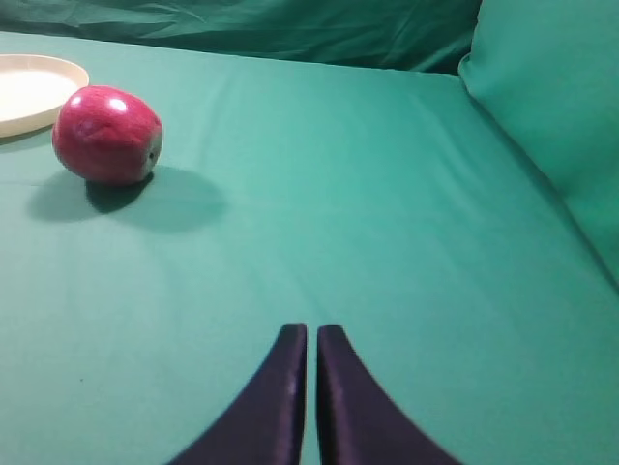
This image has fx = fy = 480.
the spot at (515, 16) range from camera ... 509 millimeters.
range to the spot at (310, 219) ... 385 millimeters.
farthest of the spot at (51, 416) and the spot at (250, 51) ... The spot at (250, 51).
spatial distance the spot at (51, 416) to the spot at (108, 101) ... 223 millimeters.
the spot at (108, 101) observed depth ... 360 millimeters.
